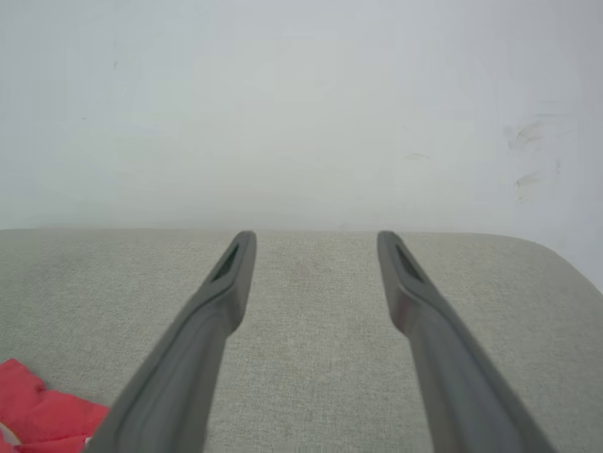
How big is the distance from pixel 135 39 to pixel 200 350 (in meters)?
0.641

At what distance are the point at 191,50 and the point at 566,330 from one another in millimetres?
659

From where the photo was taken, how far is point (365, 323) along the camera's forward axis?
1.009 ft

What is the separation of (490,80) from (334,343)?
498 millimetres

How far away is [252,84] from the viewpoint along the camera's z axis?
0.542 m

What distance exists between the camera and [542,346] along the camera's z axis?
27.5cm

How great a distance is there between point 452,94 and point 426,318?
552 millimetres

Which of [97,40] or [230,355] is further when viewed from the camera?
[97,40]

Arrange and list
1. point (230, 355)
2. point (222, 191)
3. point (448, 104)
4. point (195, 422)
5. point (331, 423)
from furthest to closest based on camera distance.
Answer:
point (222, 191), point (448, 104), point (230, 355), point (331, 423), point (195, 422)

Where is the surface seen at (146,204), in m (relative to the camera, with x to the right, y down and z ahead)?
(-0.348, -0.049, 0.694)

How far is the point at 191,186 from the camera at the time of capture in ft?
2.155

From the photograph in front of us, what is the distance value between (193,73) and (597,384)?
67.8 centimetres

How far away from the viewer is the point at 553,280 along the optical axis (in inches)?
14.12

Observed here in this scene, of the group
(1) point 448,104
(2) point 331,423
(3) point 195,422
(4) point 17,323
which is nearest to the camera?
(3) point 195,422

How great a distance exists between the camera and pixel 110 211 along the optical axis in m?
0.715

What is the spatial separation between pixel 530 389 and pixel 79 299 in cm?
47.2

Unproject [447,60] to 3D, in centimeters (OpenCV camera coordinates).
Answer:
(24.0, -27.3, 48.5)

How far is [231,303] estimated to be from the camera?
82 mm

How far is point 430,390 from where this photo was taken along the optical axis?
65mm

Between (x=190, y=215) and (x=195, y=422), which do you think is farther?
(x=190, y=215)

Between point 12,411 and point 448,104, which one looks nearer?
point 12,411

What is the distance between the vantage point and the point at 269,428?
0.751ft

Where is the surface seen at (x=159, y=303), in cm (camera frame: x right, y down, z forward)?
(-16.0, 8.7, 35.0)
